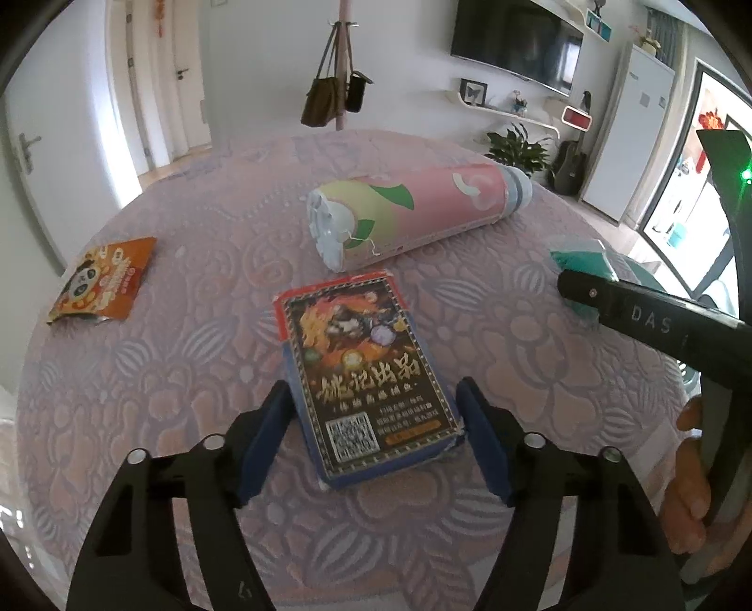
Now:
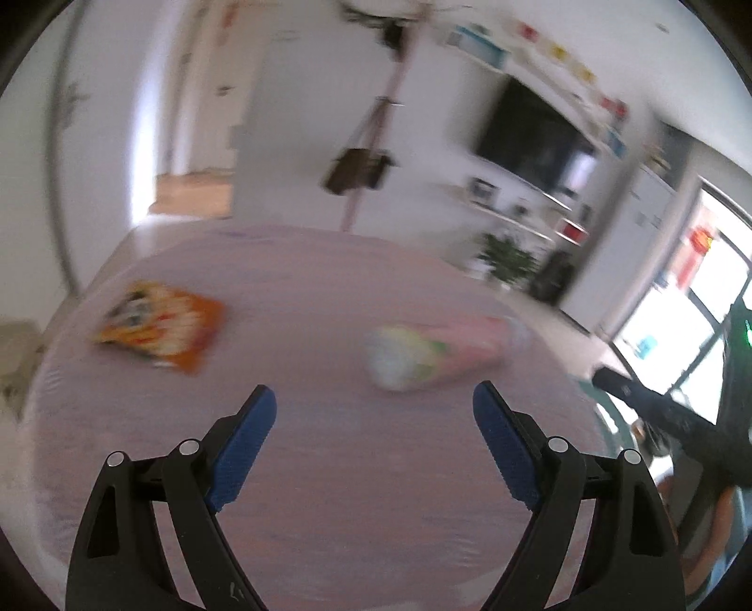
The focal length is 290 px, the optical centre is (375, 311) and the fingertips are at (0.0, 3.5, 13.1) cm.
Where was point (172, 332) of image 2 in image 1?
[107, 286]
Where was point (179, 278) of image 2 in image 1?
[121, 234]
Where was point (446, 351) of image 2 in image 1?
[402, 200]
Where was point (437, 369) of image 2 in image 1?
[397, 226]
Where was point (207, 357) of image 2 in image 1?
[138, 298]
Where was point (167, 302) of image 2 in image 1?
[107, 260]
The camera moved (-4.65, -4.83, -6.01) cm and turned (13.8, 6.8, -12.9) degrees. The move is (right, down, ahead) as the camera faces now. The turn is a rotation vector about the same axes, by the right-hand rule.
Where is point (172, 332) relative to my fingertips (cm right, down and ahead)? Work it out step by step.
Match in image 1: (107, 286)
Lens distortion: too large to triangulate
Depth by eye ≈ 18.3 cm
Right of the camera ≈ -15.7 cm
Down from the camera ≈ 1.7 cm
Offset = (right, down, depth) - fingertips = (-15.7, 1.7, 18.3) - (0.0, 3.5, 13.1) = (-15.7, -1.8, 5.2) cm
Between the fingers? no
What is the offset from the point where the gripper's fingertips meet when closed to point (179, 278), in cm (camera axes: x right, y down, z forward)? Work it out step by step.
Match in image 1: (121, 234)
Lens distortion: too large to triangulate
Depth by eye ≈ 23.4 cm
Right of the camera ≈ -19.2 cm
Down from the camera ≈ -3.2 cm
Offset = (right, down, depth) - fingertips = (-19.2, -3.2, 23.4) - (0.0, 3.5, 13.1) = (-19.2, -6.7, 10.3) cm
Between the fingers? no
